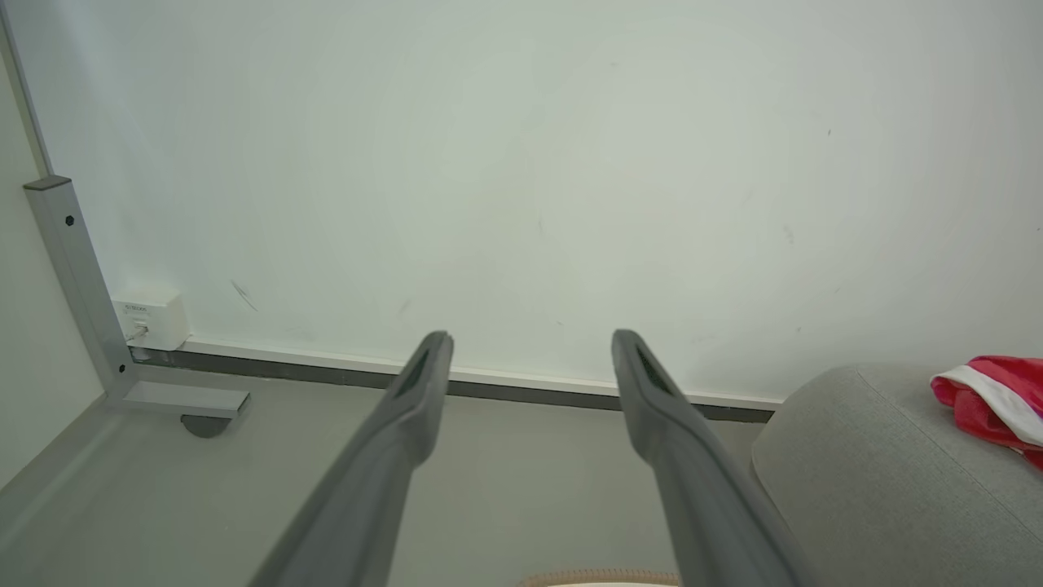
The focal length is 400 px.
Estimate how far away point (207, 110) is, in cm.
51.5
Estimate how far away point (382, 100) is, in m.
0.527
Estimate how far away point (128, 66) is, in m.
0.481
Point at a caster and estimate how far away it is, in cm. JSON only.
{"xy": [204, 426], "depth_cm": 59.7}
